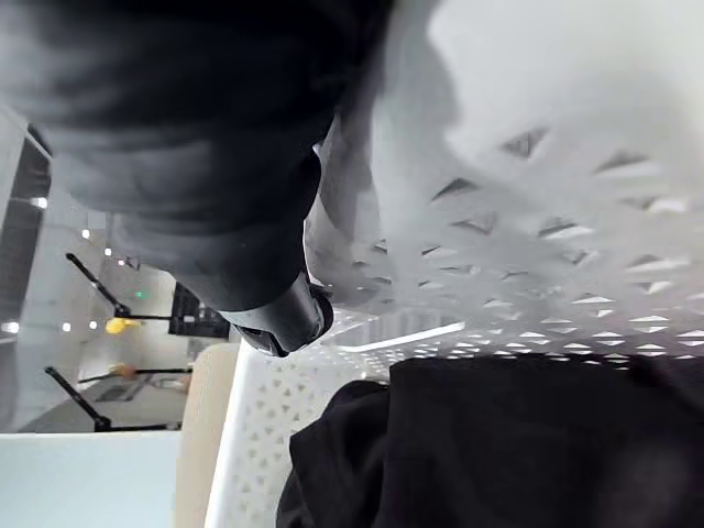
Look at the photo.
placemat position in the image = no placemat in this image
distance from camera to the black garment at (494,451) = 10.6 centimetres
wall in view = true
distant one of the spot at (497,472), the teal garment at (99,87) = no teal garment in view
